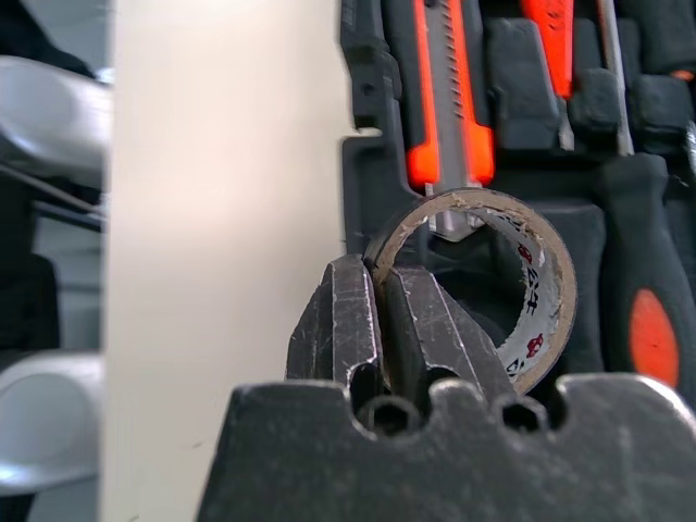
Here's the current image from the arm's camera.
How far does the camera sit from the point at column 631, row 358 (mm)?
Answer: 125 millimeters
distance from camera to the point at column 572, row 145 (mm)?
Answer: 143 millimeters
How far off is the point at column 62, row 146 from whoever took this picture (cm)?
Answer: 34.7 centimeters
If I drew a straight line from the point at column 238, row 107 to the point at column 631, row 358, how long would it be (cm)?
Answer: 16.1 centimeters
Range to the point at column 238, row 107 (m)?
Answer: 0.172 meters
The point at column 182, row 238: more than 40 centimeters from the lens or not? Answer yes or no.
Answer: no
